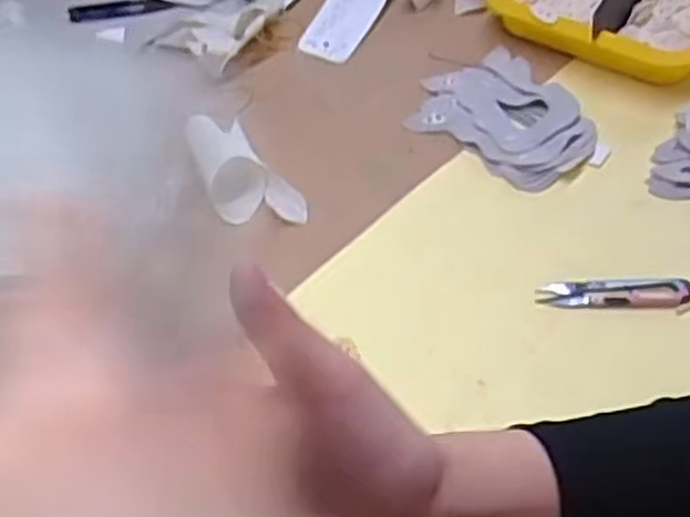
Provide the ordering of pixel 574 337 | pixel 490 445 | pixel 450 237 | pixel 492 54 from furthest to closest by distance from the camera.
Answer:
pixel 492 54 > pixel 450 237 > pixel 574 337 > pixel 490 445

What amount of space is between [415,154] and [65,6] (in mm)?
395

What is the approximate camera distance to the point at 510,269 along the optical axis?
0.58 m

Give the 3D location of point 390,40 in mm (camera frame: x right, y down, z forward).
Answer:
(40, -193, 743)

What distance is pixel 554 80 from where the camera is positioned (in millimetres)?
677

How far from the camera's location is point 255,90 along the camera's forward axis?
717 mm

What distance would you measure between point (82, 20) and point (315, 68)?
0.24m

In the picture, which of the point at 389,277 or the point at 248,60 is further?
the point at 248,60

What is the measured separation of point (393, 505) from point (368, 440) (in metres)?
0.03

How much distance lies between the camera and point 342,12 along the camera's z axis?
75.7cm

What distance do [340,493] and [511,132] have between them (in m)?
0.41

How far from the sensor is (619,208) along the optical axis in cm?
59.9

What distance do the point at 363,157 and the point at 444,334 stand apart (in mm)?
174

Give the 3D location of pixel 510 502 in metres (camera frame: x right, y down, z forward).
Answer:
(0.064, 0.095, 0.324)

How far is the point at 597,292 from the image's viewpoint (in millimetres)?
555

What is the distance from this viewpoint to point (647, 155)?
628 millimetres

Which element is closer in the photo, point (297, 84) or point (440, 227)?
point (440, 227)

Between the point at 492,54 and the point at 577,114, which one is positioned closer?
the point at 577,114

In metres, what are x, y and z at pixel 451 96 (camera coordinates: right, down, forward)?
(0.086, -0.131, 0.678)

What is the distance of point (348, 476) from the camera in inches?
11.46

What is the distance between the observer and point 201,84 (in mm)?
735

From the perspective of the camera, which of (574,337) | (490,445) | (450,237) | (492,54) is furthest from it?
(492,54)

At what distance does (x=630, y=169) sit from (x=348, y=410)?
16.20 inches
